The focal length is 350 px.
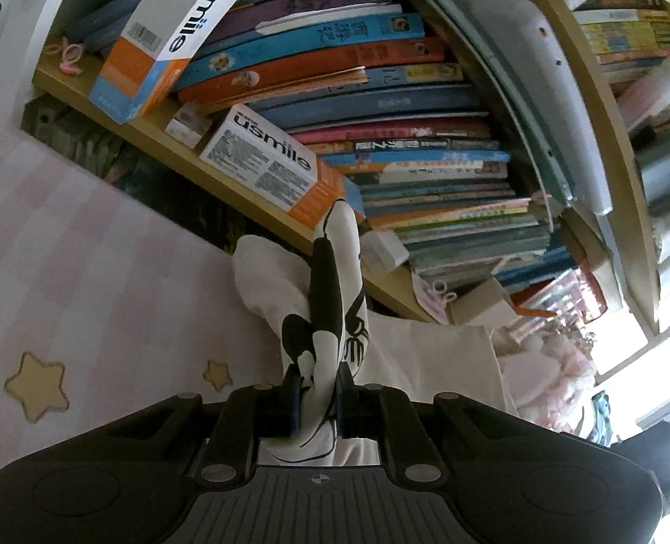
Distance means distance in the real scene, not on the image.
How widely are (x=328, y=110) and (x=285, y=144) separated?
2.06 inches

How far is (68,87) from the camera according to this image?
0.17 meters

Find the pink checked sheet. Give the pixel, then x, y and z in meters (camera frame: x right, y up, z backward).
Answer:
(87, 263), at (-0.143, 0.006, -0.166)

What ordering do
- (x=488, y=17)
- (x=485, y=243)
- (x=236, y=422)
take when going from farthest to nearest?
(x=485, y=243), (x=488, y=17), (x=236, y=422)

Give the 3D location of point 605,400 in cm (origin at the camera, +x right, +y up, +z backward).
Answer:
(135.7, -61.3, -126.2)

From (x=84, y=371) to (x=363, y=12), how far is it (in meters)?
0.30

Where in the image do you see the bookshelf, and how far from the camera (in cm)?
(245,189), 26.0 cm

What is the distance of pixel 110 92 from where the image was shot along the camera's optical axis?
180 mm

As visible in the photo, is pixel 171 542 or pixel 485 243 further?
pixel 485 243

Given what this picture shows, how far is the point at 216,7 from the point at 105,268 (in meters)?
0.18

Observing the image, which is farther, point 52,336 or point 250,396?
point 52,336

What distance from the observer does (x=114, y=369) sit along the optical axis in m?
0.15

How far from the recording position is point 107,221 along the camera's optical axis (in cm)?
19.3

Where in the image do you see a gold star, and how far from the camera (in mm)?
(35, 385), 109 mm

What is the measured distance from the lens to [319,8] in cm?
21.7

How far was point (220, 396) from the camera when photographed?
0.604ft

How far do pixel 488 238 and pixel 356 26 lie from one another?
0.893 ft

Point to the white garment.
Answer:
[432,357]

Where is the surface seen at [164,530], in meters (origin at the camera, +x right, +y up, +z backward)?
(-0.026, -0.040, -0.039)

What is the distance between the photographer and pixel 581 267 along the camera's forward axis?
0.44m

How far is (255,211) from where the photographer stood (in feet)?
0.87
